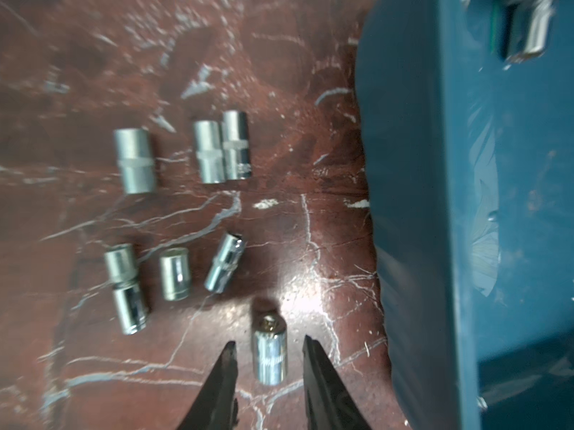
What's the camera's distance to the loose socket near (268, 361) (millimetres)? Roughly is fine. ~118 mm
What's the camera's distance to point (226, 370) (millimetres)? Roughly is fine. ~75 mm
What's the camera's distance to point (171, 394) (millimetres)? Roughly is fine. ~123 mm
What's the camera's distance to point (357, 105) (millimetres)? Roughly is fine. ~117 mm
What's the camera's distance to point (52, 259) (millimetres)? Roughly is fine. ~101 mm
What's the camera's distance to point (536, 339) (millimetres)? Roughly is fine. ~161 mm
Find the real distance, not the image one, between point (536, 339) and the loose socket near (268, 361). Use millimetres. Roughly is fine. ~170 mm
So how far away from us is point (3, 418) in this picture (millimetres)? Roughly is fine. ~109 mm
